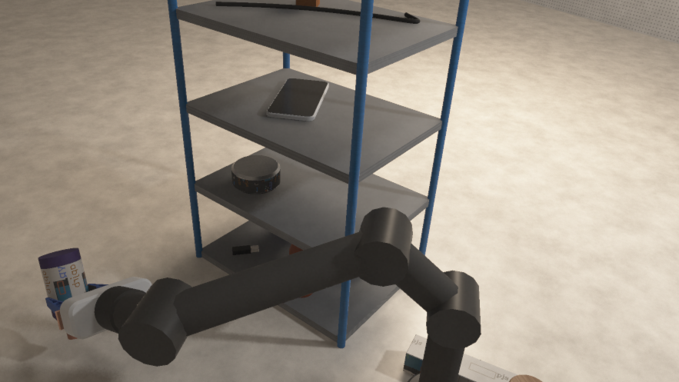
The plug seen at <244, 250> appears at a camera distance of 1.027m.
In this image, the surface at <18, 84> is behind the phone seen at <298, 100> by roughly 0.812m.
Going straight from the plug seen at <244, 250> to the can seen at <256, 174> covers 0.178m.
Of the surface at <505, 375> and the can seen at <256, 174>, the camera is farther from the can seen at <256, 174>.
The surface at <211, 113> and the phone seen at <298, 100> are 0.143m apart.
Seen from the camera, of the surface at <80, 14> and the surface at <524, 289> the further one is the surface at <80, 14>.
